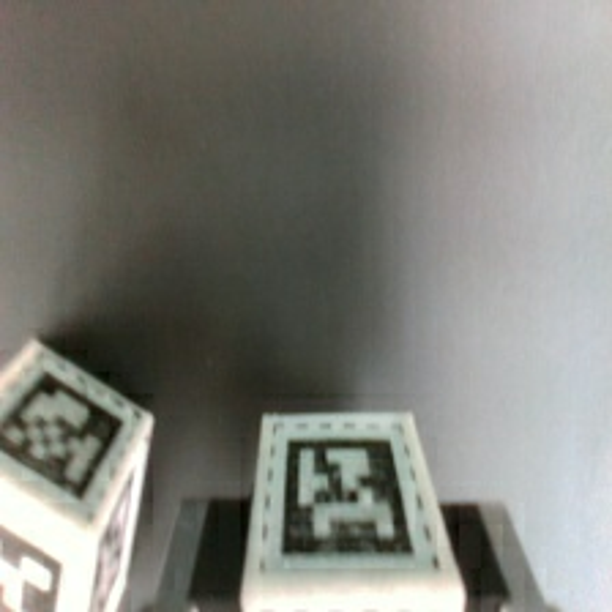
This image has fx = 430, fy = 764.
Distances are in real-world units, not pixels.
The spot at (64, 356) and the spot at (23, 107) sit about 3 centimeters from each other.
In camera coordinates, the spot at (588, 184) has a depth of 10 centimeters.
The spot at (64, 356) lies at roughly 11 centimeters from the camera.
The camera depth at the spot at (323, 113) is 10 centimeters.
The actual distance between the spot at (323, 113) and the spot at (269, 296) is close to 3 centimeters.
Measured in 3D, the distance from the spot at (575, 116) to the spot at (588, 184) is 1 centimeter.
